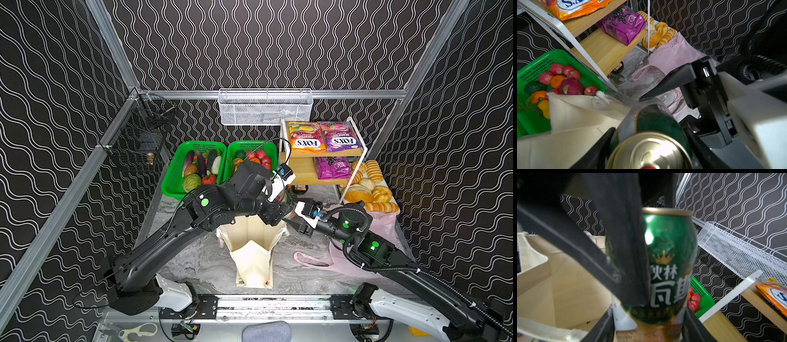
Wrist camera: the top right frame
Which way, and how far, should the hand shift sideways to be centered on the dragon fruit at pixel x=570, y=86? 33 cm left
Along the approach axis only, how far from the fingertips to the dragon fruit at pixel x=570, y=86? 28 cm
